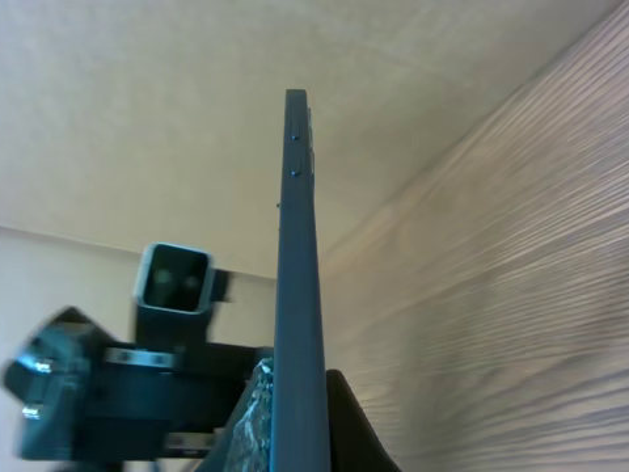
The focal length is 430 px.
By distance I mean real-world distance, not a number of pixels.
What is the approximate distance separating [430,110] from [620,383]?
298mm

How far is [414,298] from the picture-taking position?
0.53 m

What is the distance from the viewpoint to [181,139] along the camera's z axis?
509 millimetres

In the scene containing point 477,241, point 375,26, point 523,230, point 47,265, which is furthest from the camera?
point 47,265

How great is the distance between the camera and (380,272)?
24.54 inches

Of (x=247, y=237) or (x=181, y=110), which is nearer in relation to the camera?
(x=181, y=110)

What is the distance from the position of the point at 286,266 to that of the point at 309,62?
13.75 inches

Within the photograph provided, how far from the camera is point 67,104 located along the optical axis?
46.4 cm

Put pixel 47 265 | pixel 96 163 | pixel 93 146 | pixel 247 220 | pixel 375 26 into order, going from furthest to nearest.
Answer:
pixel 47 265, pixel 247 220, pixel 96 163, pixel 93 146, pixel 375 26

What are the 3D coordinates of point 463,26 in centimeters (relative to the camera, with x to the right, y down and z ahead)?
(12.6, -17.8, 35.9)

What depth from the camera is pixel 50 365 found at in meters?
0.21

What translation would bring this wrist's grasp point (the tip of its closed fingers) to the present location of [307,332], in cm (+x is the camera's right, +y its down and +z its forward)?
(-0.1, -1.7, -1.7)

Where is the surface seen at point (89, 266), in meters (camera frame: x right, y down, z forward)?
(-0.452, 0.062, 0.848)

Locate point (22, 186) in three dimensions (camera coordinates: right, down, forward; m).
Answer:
(-0.438, -0.074, 0.631)

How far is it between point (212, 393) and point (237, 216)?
1.483 ft

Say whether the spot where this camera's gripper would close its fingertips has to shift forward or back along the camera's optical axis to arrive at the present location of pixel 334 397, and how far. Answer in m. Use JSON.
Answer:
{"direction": "back", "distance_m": 0.019}

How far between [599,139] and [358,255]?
41.0 centimetres

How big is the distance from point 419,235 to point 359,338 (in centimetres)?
20.1

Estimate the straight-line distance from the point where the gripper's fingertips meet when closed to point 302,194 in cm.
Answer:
4.9

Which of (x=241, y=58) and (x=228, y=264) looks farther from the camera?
(x=228, y=264)

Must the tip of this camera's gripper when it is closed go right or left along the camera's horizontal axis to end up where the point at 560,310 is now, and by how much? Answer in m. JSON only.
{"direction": "right", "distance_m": 0.198}

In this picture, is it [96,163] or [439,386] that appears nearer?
[439,386]

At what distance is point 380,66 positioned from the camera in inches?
15.76

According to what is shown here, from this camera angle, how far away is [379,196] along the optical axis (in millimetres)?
612

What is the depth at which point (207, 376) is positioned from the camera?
0.26 meters

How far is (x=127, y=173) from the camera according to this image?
58.7 cm

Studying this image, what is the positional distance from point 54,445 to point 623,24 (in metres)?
0.46
